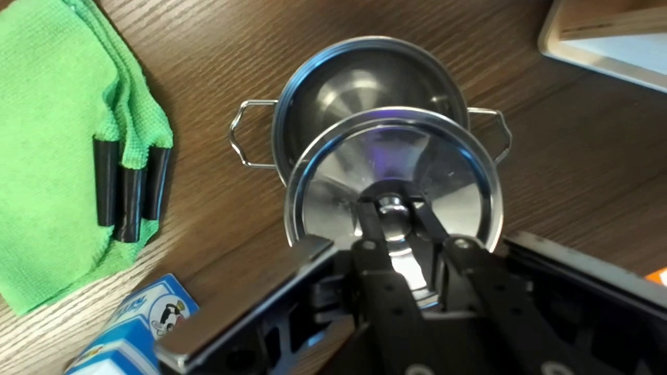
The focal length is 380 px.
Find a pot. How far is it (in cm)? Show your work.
Location: (359, 84)
Edges: (233, 119), (463, 96)
Apparent size = sqrt((463 - 233)**2 + (119 - 96)**2) = 231 px
Real size ~ 12.9 cm
Distance from the camera = focal length * real size / apparent size = 380 * 12.9 / 231 = 21.2 cm
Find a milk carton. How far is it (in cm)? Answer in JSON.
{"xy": [131, 328], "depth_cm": 21.2}
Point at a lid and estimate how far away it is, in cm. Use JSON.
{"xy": [385, 151], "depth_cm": 17.6}
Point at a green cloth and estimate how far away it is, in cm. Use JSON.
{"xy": [47, 146], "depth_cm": 22.3}
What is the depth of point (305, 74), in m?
0.190
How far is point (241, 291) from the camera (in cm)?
10.3
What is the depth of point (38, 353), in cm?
29.4
